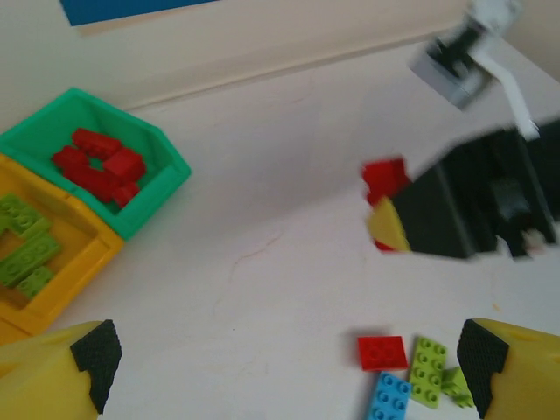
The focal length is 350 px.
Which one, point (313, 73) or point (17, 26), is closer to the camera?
point (17, 26)

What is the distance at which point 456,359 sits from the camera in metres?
0.37

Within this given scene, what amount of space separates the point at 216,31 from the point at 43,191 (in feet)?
1.09

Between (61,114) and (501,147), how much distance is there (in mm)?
470

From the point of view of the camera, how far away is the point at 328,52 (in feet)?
2.11

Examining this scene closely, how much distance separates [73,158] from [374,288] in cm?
41.3

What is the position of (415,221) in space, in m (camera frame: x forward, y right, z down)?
(0.203, 0.080, 0.007)

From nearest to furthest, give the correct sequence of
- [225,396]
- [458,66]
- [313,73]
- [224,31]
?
1. [458,66]
2. [225,396]
3. [224,31]
4. [313,73]

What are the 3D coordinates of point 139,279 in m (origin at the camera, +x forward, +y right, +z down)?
(0.390, -0.160, 0.080)

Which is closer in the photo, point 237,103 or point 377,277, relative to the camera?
point 377,277

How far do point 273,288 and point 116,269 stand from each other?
0.18 meters

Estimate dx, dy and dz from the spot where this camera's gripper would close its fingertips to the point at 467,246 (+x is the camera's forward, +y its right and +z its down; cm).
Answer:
(9.2, 10.0, -1.5)

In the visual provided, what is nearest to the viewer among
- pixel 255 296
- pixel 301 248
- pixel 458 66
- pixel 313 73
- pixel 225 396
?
pixel 458 66

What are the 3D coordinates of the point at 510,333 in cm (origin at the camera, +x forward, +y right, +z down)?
(7.9, 5.4, 2.9)

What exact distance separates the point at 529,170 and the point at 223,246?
1.076 feet

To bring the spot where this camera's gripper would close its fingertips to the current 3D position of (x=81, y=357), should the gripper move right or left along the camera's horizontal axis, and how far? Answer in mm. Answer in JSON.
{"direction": "left", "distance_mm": 48}

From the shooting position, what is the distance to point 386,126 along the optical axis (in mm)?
553

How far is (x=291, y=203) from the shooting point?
0.46 meters

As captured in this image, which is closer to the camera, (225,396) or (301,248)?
(225,396)

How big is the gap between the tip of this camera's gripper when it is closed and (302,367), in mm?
292

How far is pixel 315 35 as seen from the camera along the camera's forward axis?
23.74 inches

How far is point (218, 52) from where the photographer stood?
54.3cm

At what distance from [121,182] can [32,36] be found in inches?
8.00

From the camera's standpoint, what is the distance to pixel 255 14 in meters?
0.52

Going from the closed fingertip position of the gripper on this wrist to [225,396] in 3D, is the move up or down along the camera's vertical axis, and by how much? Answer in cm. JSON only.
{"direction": "down", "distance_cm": 14.9}

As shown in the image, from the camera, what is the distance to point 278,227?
44.0 centimetres

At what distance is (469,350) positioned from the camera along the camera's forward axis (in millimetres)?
89
